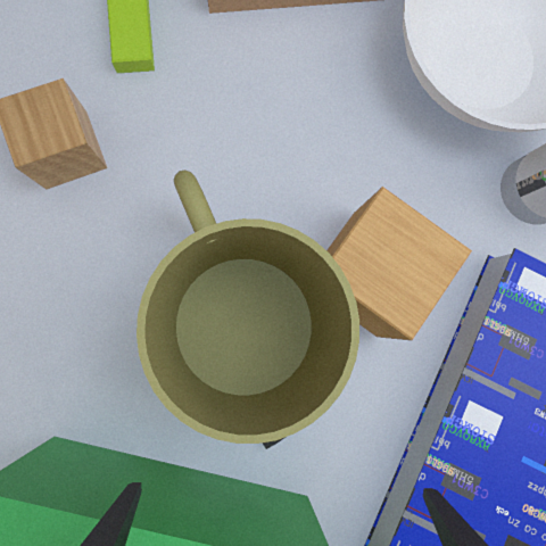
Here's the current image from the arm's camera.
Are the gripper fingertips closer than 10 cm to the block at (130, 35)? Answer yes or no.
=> No
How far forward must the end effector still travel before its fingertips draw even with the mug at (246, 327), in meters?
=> Approximately 0.101 m.
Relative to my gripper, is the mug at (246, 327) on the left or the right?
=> Looks like left.
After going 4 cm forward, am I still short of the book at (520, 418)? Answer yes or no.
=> Yes
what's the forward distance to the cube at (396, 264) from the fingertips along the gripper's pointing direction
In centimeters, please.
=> 7.1 cm.
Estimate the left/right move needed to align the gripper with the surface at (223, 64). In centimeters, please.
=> 3.1 cm to the left or so.
